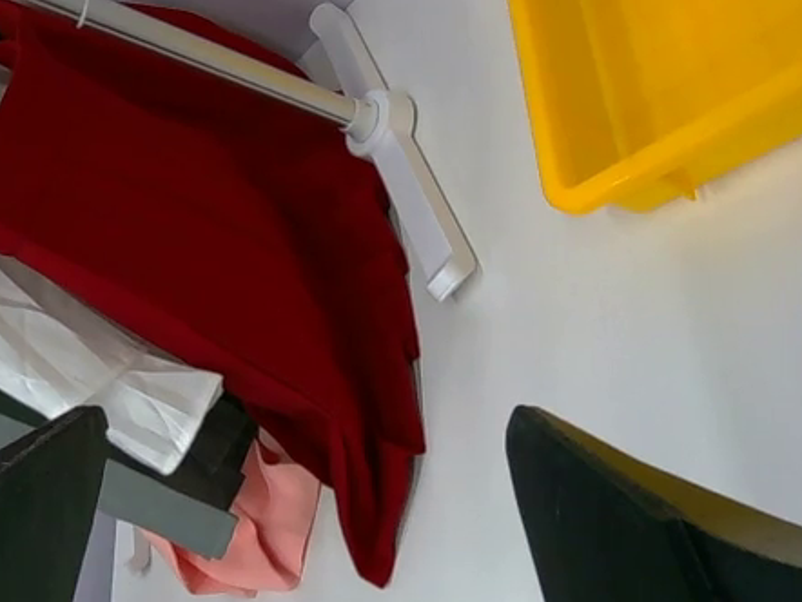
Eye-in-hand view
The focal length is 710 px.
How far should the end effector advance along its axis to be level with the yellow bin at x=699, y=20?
Roughly 28.0 centimetres.
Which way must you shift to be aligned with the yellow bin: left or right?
Right.
